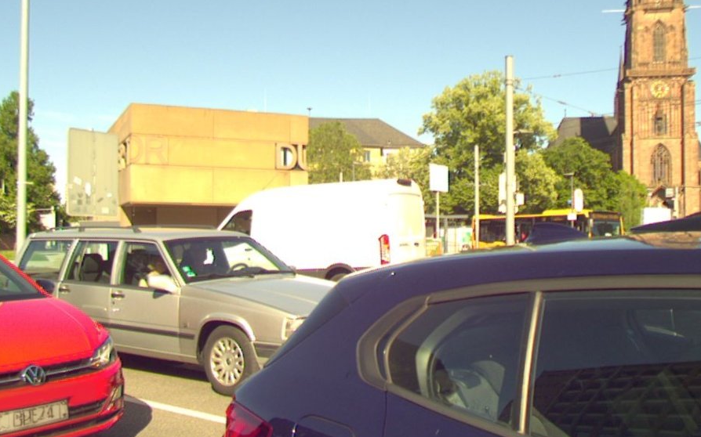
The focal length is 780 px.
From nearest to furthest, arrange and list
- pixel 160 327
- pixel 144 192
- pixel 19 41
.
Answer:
pixel 160 327 → pixel 19 41 → pixel 144 192

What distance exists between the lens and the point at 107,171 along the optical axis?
1518 cm

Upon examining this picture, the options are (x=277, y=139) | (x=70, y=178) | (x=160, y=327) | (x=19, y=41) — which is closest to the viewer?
(x=160, y=327)

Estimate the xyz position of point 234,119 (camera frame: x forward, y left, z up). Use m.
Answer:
(39.39, 5.88, 4.91)

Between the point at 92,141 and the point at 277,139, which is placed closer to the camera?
the point at 92,141

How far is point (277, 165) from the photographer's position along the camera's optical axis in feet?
132

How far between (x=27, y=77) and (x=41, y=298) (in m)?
12.2

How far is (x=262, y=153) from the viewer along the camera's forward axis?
3991 cm

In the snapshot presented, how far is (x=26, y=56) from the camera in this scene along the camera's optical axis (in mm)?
16204

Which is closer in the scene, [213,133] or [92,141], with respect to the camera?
[92,141]

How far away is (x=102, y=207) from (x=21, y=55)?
3878 mm

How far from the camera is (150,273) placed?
8215mm

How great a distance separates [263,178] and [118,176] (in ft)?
80.4

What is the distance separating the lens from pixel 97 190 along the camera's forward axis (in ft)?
49.2

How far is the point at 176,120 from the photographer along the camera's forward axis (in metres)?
38.2

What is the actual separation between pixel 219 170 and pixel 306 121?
5.30 m

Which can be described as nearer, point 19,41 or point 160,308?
point 160,308

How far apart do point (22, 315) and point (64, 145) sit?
993 cm

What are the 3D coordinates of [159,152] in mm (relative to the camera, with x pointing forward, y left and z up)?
(37901, 9285, 3146)

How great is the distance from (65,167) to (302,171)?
2658 cm

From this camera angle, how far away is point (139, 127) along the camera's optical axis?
37.5m

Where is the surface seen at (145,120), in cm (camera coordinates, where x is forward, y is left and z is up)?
(3762, 990, 466)

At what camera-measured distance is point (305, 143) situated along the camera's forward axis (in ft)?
134
